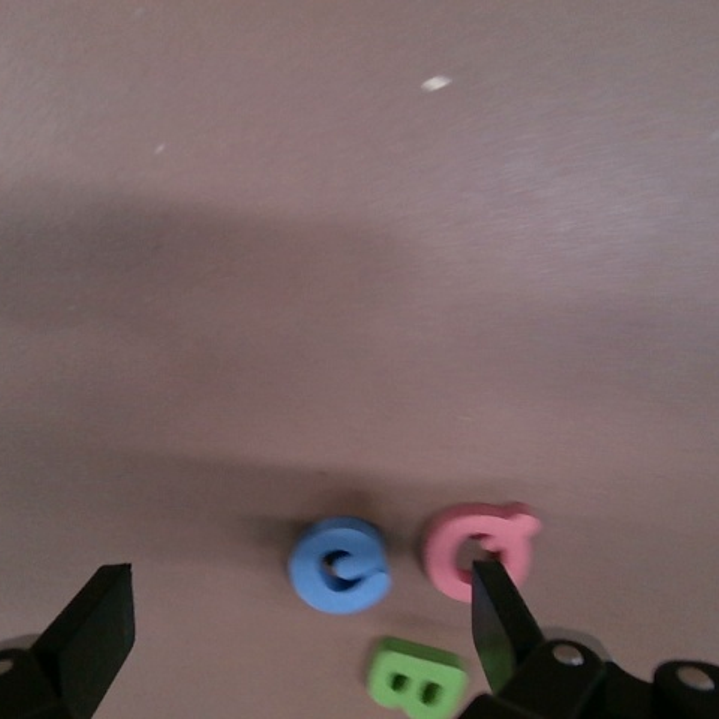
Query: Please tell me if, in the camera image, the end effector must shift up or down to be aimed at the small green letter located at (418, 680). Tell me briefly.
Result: Go down.
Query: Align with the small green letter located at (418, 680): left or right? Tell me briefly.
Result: My answer: right.
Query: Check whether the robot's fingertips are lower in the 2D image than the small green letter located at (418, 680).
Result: No.
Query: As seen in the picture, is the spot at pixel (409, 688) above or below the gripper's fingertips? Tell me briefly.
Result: The spot at pixel (409, 688) appears below the gripper's fingertips in the picture.
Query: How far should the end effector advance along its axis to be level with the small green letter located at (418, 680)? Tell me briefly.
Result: It's 28 mm.
